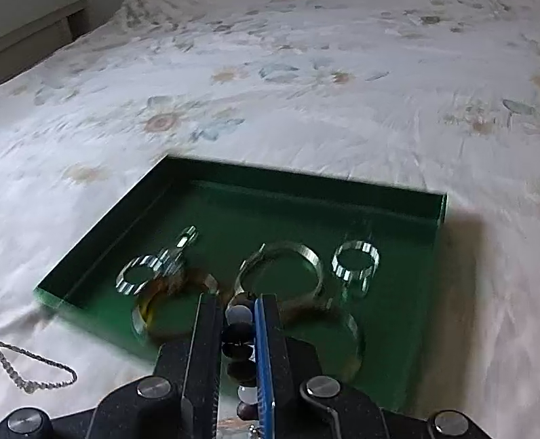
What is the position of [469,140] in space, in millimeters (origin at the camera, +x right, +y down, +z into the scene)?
(242, -91, 457)

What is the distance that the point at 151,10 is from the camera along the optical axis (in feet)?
4.28

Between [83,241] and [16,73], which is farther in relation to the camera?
[16,73]

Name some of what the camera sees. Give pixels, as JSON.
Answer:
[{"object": "chain", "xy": [25, 366]}]

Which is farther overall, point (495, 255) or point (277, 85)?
point (277, 85)

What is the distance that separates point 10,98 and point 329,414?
41.83 inches

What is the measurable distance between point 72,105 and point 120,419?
2.669ft

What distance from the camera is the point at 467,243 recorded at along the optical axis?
0.34m

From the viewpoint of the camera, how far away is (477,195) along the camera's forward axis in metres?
0.38

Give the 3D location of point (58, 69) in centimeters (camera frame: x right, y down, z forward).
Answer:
(-58.6, -41.4, 100.3)

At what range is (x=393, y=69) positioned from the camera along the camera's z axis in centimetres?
65.9

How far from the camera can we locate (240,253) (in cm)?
37.1

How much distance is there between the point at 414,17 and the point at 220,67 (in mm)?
539

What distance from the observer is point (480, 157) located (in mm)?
427

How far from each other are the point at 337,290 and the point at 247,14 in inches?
42.54

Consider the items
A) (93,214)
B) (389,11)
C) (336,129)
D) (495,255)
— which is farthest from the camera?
(389,11)

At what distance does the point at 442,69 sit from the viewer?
63.8 centimetres

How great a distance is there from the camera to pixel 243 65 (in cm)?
76.0
